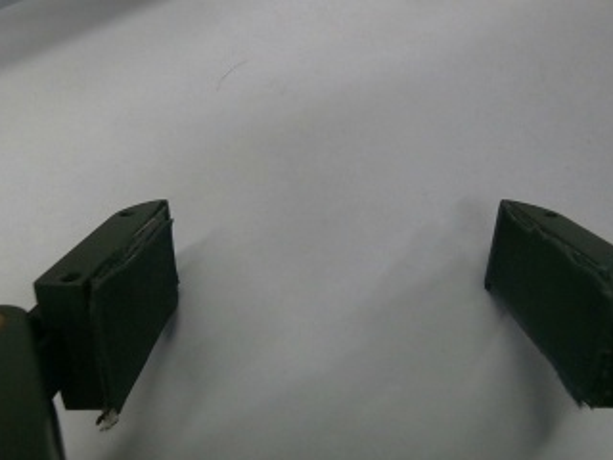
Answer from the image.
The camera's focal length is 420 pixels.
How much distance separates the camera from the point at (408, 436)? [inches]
About 3.5 inches.
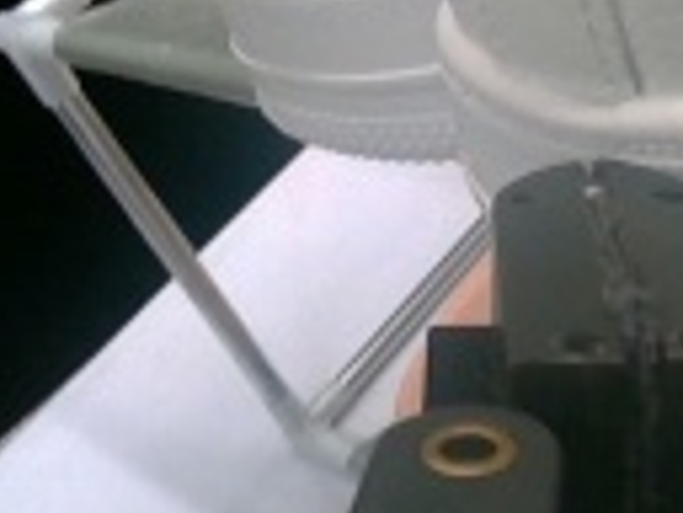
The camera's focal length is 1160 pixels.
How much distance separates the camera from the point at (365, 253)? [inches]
About 19.7 inches.
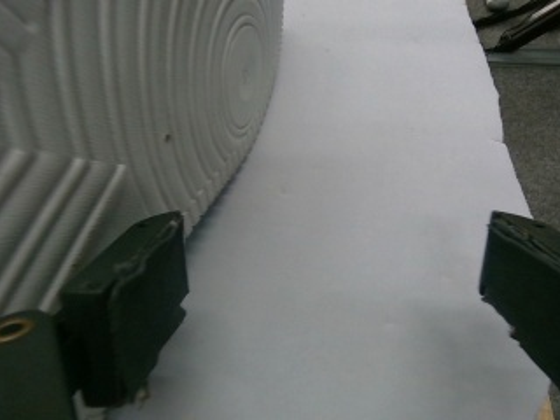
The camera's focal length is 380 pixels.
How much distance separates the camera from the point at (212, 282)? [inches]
About 5.4 inches.
